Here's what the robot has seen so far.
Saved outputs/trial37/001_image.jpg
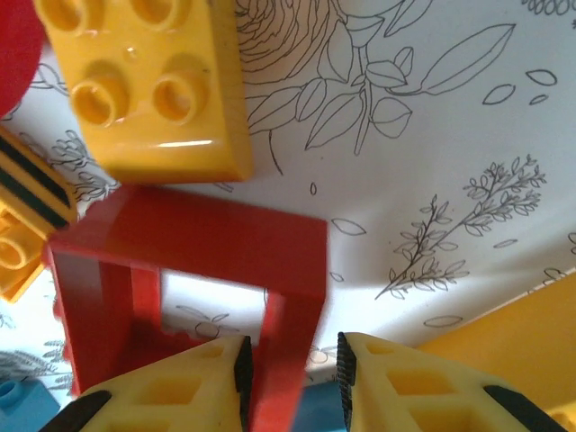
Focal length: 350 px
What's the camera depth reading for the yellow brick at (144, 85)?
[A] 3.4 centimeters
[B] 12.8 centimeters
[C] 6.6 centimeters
[C]
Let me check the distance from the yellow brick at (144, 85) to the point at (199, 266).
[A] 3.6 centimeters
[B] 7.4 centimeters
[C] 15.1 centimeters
[A]
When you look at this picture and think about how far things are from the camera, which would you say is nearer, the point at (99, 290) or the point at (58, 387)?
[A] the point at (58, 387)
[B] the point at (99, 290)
[B]
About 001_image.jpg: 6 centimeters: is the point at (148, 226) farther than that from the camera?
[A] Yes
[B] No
[A]
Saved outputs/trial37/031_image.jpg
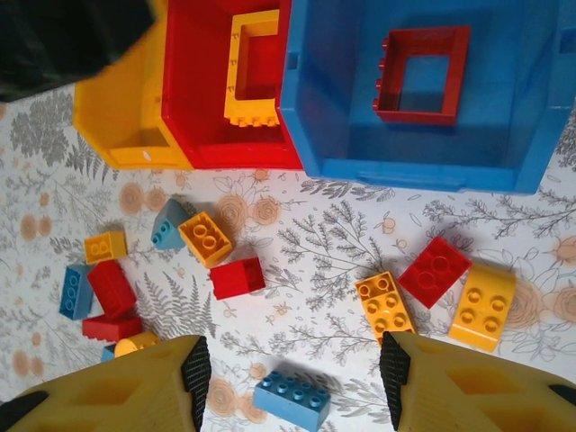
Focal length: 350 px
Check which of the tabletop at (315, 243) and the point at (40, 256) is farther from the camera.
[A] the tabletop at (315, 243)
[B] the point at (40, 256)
[B]
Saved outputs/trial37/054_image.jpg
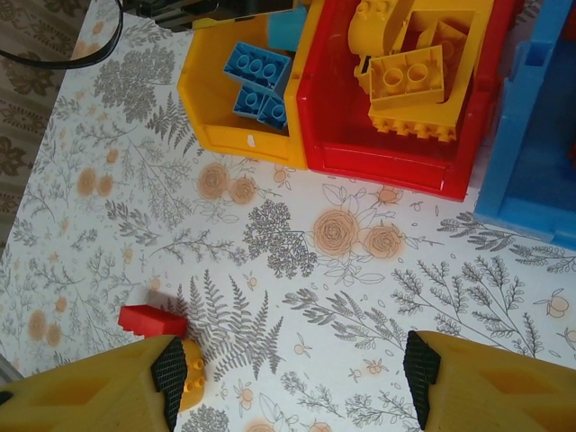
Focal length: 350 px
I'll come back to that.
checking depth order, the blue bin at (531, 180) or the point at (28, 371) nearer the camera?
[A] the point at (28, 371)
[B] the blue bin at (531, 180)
[B]
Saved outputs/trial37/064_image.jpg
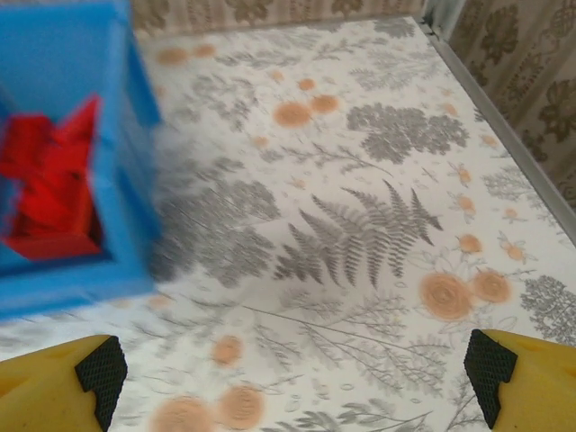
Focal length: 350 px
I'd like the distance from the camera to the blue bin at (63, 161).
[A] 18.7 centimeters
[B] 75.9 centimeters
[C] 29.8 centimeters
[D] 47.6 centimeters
[C]
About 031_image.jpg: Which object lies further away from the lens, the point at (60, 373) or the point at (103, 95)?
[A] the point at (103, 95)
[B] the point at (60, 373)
[B]
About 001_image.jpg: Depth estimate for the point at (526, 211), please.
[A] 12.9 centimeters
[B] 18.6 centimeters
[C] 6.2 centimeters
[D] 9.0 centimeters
[D]
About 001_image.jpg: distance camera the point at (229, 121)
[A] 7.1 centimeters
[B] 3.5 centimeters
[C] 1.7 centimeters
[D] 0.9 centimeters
[A]
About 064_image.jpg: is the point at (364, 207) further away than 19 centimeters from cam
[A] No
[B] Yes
[B]
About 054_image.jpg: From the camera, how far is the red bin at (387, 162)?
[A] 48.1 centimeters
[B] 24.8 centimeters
[B]
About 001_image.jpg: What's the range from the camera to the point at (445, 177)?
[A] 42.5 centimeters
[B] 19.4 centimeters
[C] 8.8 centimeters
[C]
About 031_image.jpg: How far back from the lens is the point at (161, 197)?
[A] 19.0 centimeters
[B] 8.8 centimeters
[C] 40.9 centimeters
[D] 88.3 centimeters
[C]
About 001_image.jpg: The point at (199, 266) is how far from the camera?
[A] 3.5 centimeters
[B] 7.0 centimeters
[B]
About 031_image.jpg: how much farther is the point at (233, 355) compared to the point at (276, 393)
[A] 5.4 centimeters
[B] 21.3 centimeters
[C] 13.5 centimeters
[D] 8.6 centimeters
[A]
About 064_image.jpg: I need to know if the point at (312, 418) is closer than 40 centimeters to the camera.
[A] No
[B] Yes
[B]
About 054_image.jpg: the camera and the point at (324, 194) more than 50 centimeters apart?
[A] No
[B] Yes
[A]
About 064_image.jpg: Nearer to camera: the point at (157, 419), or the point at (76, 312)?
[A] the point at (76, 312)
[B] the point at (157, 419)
[B]
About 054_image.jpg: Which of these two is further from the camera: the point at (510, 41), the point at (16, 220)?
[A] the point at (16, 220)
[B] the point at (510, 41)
[A]
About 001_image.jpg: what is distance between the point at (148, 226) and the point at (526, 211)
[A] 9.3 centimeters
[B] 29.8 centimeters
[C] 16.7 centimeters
[A]
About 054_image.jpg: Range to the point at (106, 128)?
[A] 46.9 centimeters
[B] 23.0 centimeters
[A]
